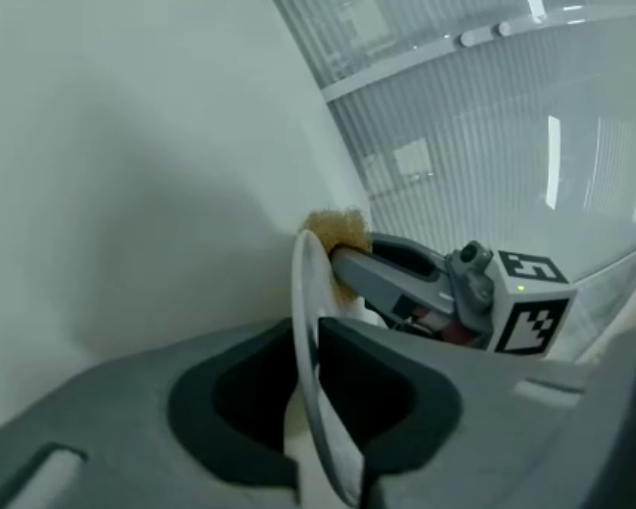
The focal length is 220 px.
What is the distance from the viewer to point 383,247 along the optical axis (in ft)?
0.676

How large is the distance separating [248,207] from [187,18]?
140 millimetres

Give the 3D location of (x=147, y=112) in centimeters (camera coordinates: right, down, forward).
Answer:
(-7.2, -5.7, 6.6)

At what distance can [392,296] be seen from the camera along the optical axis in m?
0.165

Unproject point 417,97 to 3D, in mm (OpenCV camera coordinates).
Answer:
(229, -341, 398)

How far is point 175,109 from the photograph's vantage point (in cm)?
8.0

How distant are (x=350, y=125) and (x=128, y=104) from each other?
0.498 meters

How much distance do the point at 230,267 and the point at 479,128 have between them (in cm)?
62.5

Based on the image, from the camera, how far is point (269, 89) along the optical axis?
176 millimetres

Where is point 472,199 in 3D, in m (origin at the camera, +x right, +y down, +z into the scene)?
(0.453, -0.144, 0.568)

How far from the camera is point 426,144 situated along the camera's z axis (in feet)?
1.566

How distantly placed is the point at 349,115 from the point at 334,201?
0.300m

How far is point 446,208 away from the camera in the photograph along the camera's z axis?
60.0 centimetres

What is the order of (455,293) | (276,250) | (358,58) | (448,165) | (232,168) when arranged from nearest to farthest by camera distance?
1. (232,168)
2. (276,250)
3. (455,293)
4. (358,58)
5. (448,165)

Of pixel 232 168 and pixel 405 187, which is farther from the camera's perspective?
pixel 405 187

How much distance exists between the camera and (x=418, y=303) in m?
0.158

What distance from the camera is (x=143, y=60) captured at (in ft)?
0.200

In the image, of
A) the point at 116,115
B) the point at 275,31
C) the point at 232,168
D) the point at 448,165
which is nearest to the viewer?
the point at 116,115

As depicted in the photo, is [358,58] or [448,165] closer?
[358,58]

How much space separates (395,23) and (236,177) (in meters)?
0.503

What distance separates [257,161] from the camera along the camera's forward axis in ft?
0.454

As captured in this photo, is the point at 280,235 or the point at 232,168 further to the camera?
the point at 280,235

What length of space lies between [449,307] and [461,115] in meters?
0.505
